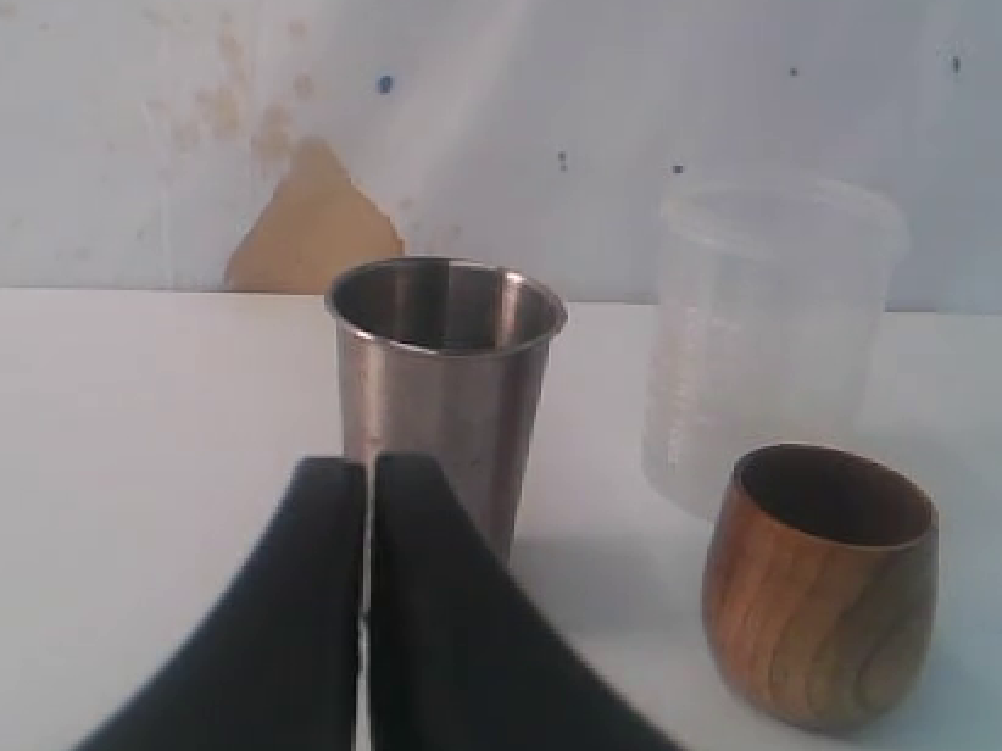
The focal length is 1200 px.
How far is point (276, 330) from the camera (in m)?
0.710
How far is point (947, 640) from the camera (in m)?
0.461
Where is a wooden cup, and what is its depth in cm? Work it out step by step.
Location: (820, 574)
Edge pixels: (793, 723), (847, 455)
Apparent span = sqrt((847 - 793)**2 + (723 - 455)**2) = 273 px
True span ~ 9.3 cm
Distance from the camera = focal length * true span / apparent span = 1200 * 9.3 / 273 = 40.9 cm
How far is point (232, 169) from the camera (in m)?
0.736
